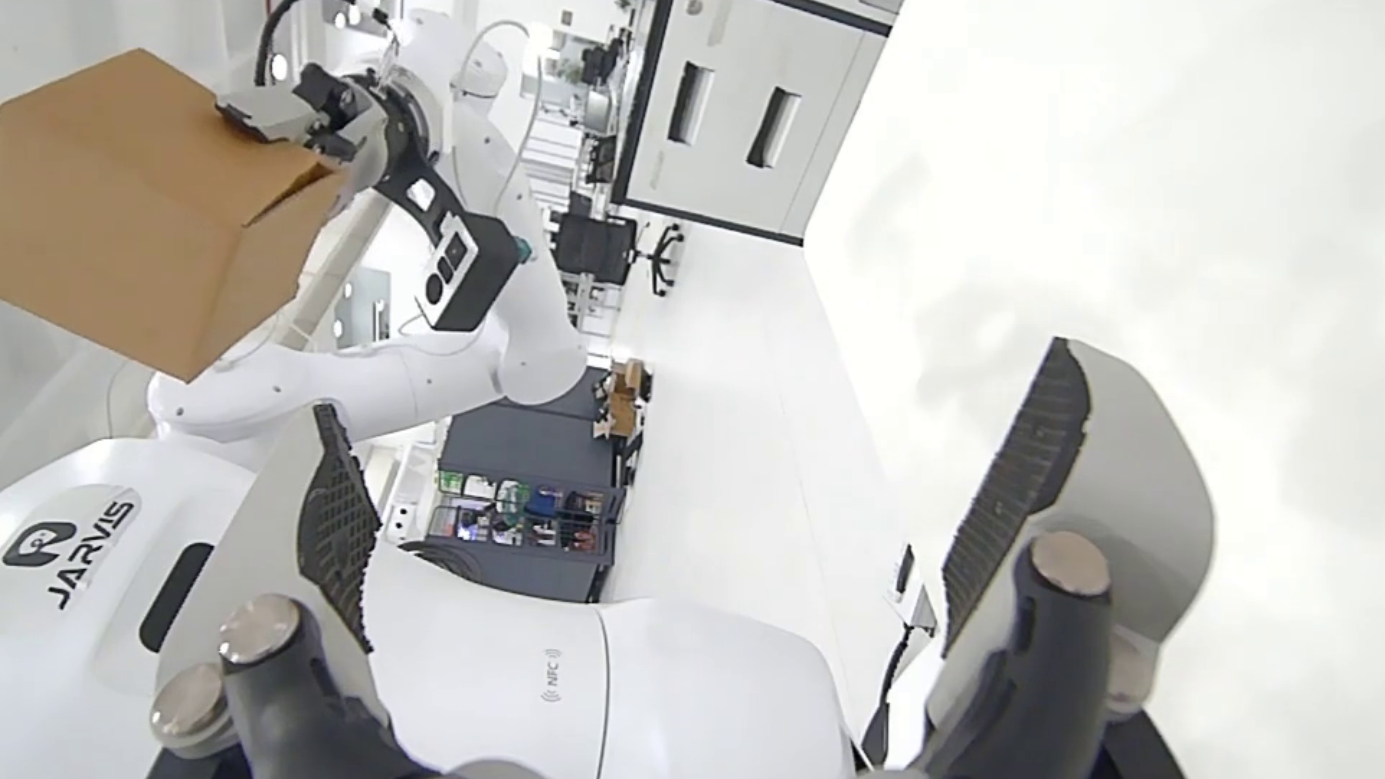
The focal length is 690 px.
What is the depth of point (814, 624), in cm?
203.3
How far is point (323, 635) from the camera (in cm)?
7.8
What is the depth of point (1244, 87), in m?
0.305
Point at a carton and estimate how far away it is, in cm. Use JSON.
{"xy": [138, 206], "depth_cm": 23.0}
